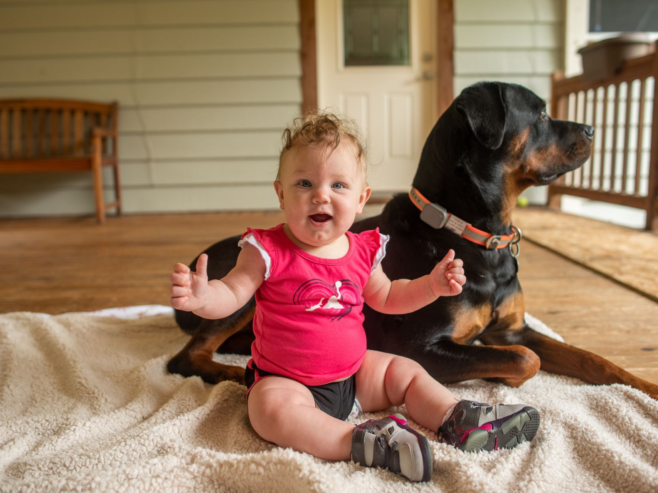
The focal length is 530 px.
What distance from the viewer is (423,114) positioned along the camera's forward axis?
18.8ft

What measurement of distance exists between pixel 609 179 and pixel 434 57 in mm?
2326

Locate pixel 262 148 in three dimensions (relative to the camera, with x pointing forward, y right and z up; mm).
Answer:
(5587, -703, 1039)

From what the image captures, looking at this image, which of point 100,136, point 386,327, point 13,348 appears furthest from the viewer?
point 100,136

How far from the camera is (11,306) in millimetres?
2383

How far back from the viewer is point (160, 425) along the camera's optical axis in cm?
112

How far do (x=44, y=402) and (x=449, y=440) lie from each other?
103 centimetres

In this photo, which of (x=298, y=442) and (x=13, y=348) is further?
(x=13, y=348)

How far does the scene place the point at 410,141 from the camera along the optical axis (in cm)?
577

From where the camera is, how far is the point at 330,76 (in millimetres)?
5637

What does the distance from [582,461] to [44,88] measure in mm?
5971

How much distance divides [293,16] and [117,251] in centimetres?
312

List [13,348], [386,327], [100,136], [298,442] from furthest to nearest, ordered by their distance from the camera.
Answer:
1. [100,136]
2. [13,348]
3. [386,327]
4. [298,442]

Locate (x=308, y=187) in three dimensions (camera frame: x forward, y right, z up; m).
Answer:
(1.10, -0.04, 0.12)

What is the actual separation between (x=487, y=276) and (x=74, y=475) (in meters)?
1.05

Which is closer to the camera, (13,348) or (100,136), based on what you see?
(13,348)

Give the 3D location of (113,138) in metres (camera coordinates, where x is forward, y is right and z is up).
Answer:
(5.46, -2.24, 1.13)

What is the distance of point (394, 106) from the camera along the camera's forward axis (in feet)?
18.6

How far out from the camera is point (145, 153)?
18.3 ft

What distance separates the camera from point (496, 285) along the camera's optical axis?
1.44 m

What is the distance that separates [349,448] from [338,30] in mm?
5237

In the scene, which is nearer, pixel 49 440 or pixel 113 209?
pixel 49 440

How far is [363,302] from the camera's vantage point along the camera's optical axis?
1.27 meters
